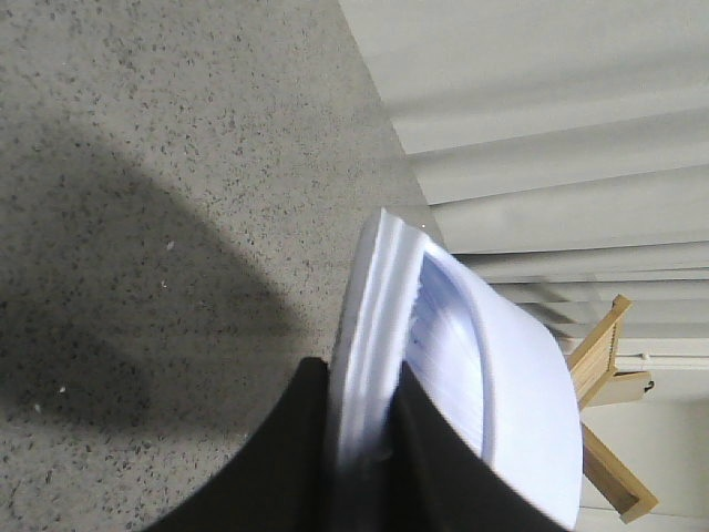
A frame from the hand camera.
Q: Out of the surface at (515,330) and the surface at (330,412), which one is the farther away? Reply in plain English.
A: Probably the surface at (515,330).
Q: Distance, the surface at (330,412) to the surface at (40,504)? (Unit: millimeters) Reply in plain English.
A: roughly 149 mm
Q: Please tell me the depth of the surface at (561,63) as seen from the camera. (Unit: millimeters) Reply in plain English.
A: About 547 mm from the camera.
